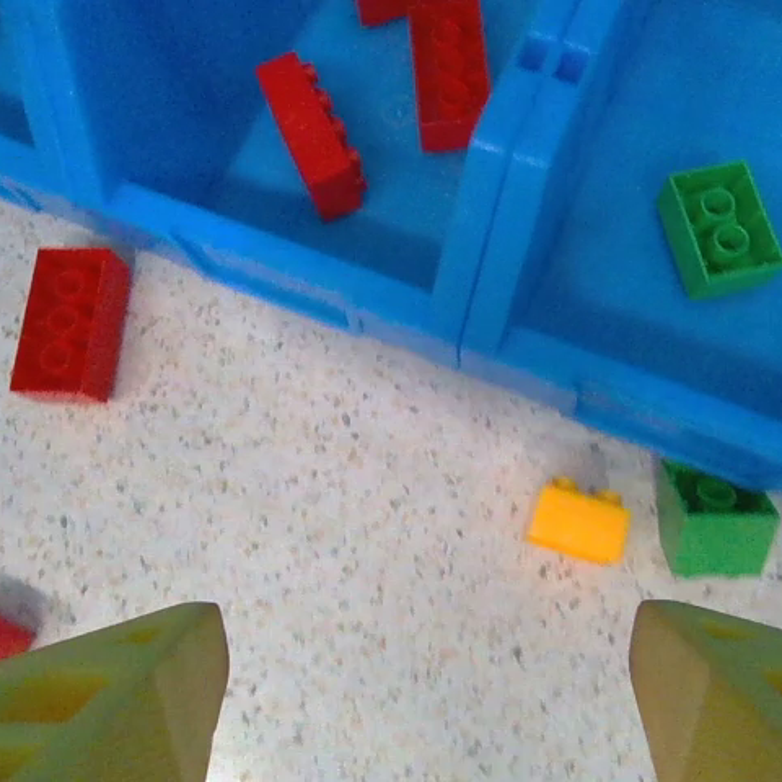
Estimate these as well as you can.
To guide a person at the camera from the green block seen at [717, 518] to the small yellow block seen at [579, 523], do I say go right or left? Answer in JSON.
Answer:
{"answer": "left"}
If you walked around to the far side and faced the camera, would the small yellow block seen at [579, 523] be on your right or left relative to the green block seen at [717, 518]? Answer in JSON.
Answer:
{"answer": "right"}
